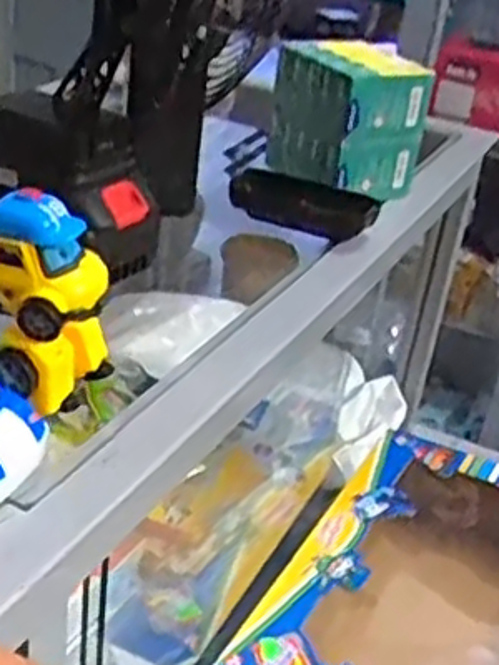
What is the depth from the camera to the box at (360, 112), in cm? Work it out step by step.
Edge pixels: (272, 96), (425, 131)
Real size parallel to the image plane ≈ 12.7 cm
Size in the image = sqrt((425 - 272)^2 + (131 - 96)^2) = 157 px
Focal length ≈ 970 px
Depth = focal length * real size / size in the image = 970 * 12.7 / 157 = 78.5 cm
